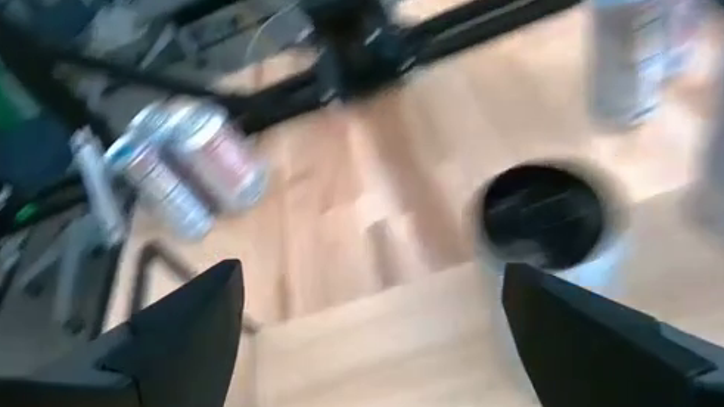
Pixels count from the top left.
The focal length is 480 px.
Operator: What depth would a depth sensor at the camera report for the surface at (87, 67), in cm? Leave out the unit.
Robot: 54.4
Operator: What depth would a depth sensor at the camera report for the surface at (653, 18), in cm? Leave out the unit.
Robot: 36.8
Operator: What depth would a depth sensor at the camera report for the surface at (392, 50), in cm? Leave out the unit.
Robot: 60.4
Operator: What depth would a depth sensor at the camera report for the surface at (325, 96), in cm? Leave out the unit.
Robot: 61.0
Operator: What depth would a depth sensor at the camera report for the surface at (246, 167), in cm? Leave out the unit.
Robot: 53.5
Operator: What depth would a depth sensor at the camera report for the surface at (329, 270), in cm? Leave out the unit.
Robot: 46.5
